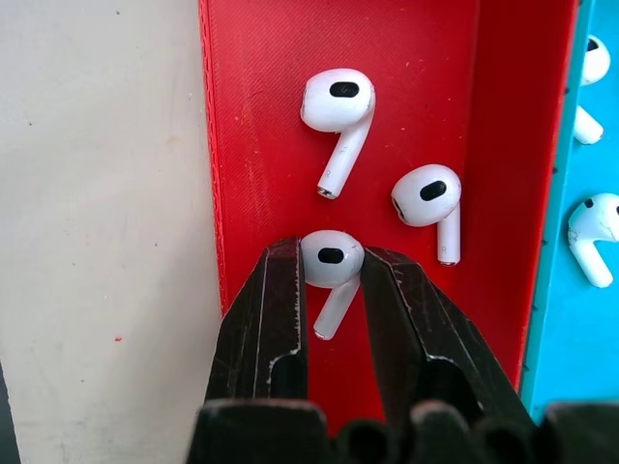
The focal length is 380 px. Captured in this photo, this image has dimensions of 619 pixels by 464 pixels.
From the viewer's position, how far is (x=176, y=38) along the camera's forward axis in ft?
0.304

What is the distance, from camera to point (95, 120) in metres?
0.095

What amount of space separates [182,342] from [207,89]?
71mm

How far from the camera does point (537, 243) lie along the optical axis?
85 mm

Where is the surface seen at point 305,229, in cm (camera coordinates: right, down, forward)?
(0.0, 0.0, 10.6)

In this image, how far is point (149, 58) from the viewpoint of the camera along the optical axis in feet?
0.305

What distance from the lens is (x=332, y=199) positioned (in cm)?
10.5

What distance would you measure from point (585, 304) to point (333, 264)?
95 mm

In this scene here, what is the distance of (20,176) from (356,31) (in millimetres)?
92

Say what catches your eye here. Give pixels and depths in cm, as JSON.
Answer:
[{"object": "blue tray", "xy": [570, 319], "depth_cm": 12.7}, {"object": "red tray", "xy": [261, 96], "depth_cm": 9.6}]

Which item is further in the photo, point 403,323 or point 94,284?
point 94,284

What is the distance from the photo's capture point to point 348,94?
8.7 cm

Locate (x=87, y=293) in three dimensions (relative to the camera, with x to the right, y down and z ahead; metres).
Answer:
(-0.060, 0.017, 0.104)

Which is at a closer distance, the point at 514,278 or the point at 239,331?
the point at 239,331

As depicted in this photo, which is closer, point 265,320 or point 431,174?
point 265,320

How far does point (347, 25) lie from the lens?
95 millimetres

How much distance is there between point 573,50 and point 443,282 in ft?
0.220

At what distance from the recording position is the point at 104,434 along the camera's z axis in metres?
0.114
